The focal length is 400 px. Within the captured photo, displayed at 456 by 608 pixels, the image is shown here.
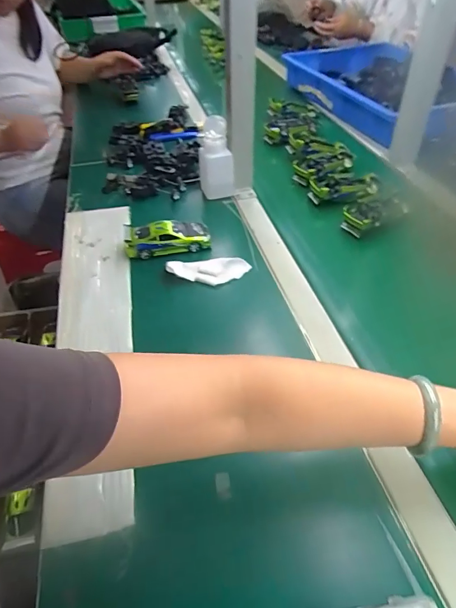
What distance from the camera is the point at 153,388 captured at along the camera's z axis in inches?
10.14

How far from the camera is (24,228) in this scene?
3.673 feet

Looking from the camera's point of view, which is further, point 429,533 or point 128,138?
point 128,138

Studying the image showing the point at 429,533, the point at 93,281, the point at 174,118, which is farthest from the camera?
the point at 174,118

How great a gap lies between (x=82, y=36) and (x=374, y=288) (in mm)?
1709

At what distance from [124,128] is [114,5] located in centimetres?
167.3

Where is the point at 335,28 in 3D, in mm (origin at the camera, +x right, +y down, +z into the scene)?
(355, -906, 1324)

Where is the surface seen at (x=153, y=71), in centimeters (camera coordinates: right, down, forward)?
(-24.4, -75.9, 131.3)

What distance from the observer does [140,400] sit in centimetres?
25.1

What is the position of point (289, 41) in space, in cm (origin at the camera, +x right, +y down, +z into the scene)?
(22.8, -97.4, 149.4)

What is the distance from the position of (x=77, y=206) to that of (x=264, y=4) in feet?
5.160

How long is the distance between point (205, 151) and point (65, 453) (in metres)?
0.589

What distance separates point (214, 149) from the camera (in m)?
0.688

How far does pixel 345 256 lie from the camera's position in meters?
0.793

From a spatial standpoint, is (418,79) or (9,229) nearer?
(418,79)

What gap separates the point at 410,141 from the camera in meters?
0.822

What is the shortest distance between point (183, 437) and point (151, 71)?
4.486 feet

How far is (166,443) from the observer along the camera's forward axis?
272mm

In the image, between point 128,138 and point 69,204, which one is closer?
point 69,204

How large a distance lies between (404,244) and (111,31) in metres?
1.542

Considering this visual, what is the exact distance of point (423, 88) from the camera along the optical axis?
2.433ft

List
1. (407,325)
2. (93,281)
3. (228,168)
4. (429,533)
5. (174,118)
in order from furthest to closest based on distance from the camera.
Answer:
1. (174,118)
2. (407,325)
3. (228,168)
4. (93,281)
5. (429,533)

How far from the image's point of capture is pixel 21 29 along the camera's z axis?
1.085m
